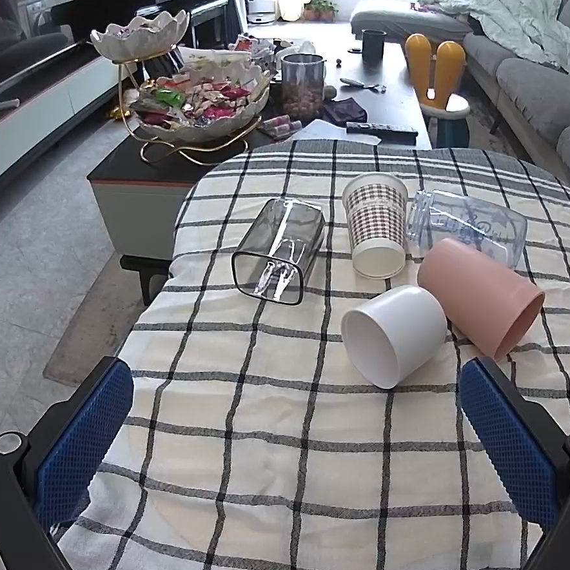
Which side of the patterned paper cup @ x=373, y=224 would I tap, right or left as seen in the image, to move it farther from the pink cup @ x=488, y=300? right
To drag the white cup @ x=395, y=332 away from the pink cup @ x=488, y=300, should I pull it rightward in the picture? no
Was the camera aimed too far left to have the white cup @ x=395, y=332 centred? yes
